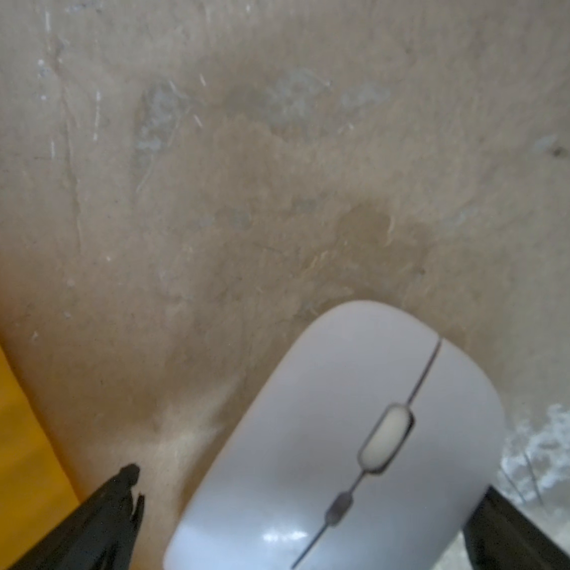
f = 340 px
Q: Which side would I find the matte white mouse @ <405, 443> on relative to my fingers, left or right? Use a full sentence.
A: To line up with the matte white mouse @ <405, 443>, the gripper must shift right.
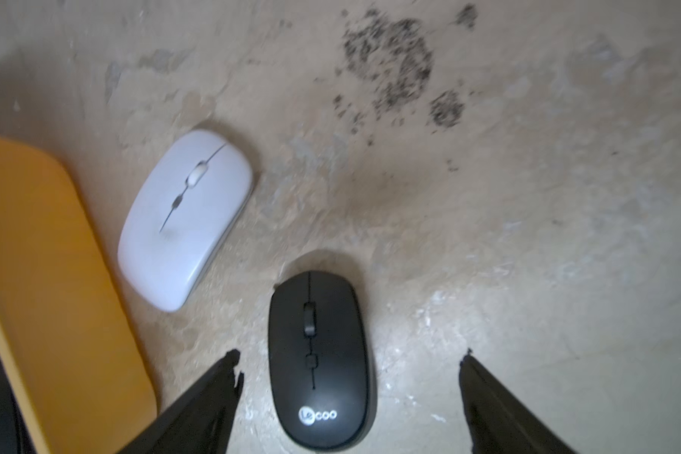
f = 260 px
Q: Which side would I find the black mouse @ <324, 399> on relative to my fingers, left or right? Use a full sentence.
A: To line up with the black mouse @ <324, 399>, the gripper must shift left.
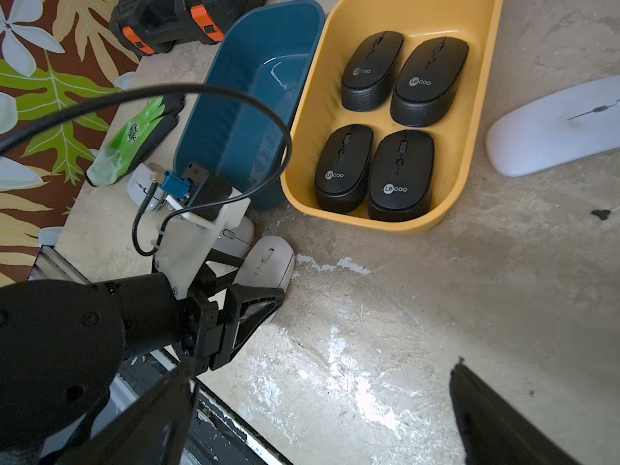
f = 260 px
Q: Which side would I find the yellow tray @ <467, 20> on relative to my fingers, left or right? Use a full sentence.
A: To line up with the yellow tray @ <467, 20>, the gripper must shift right.
